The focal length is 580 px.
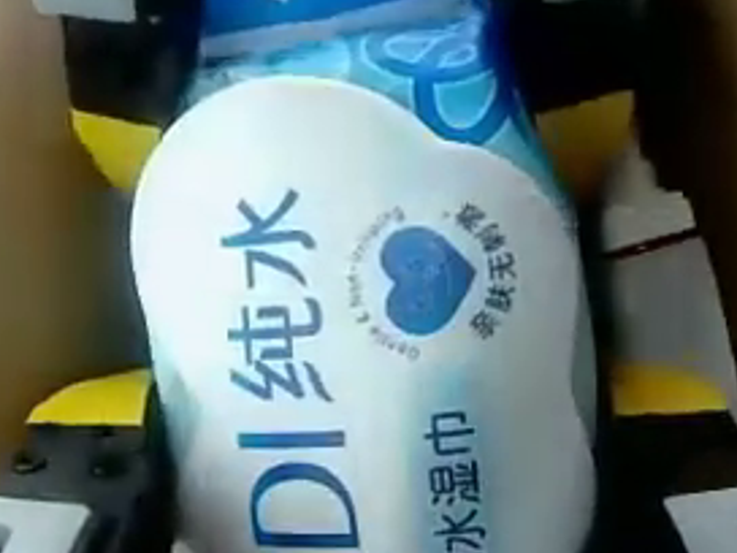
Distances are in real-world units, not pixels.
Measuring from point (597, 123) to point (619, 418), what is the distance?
5.5 centimetres

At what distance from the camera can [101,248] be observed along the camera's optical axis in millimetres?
118

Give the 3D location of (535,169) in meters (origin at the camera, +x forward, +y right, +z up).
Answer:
(0.100, 0.030, 0.018)

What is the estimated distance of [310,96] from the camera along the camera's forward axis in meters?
0.10

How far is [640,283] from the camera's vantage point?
0.12m

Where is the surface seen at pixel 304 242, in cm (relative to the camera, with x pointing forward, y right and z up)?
(9.2, -1.0, 0.5)

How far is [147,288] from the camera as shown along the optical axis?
99mm

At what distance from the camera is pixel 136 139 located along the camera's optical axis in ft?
0.35

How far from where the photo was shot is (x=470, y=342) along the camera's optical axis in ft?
0.29

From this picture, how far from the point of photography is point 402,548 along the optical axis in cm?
8.6

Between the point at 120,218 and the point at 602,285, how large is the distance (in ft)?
0.37

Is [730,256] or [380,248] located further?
[730,256]

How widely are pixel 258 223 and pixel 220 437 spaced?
0.122ft

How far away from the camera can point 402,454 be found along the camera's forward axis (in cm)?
8.8

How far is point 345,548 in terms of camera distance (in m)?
0.09

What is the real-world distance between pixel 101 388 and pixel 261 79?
65mm

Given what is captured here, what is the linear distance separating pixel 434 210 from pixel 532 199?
0.053 ft

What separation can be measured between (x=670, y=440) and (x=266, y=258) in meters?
0.07

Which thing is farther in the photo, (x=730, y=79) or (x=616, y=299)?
(x=616, y=299)

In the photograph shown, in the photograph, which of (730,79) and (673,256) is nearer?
(730,79)

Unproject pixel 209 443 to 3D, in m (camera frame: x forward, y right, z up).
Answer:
(0.093, -0.026, -0.030)
